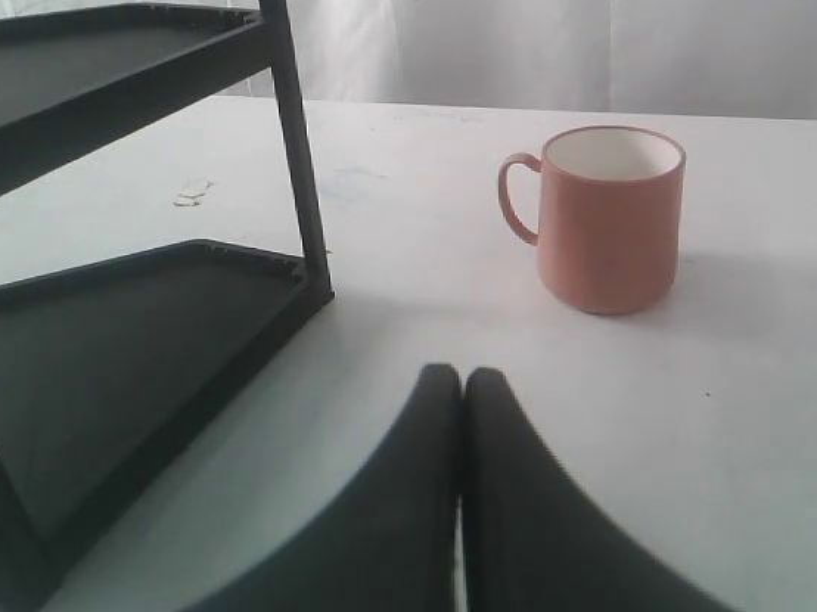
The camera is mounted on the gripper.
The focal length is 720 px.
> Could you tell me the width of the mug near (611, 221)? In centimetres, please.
11.2
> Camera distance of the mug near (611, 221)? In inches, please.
15.7
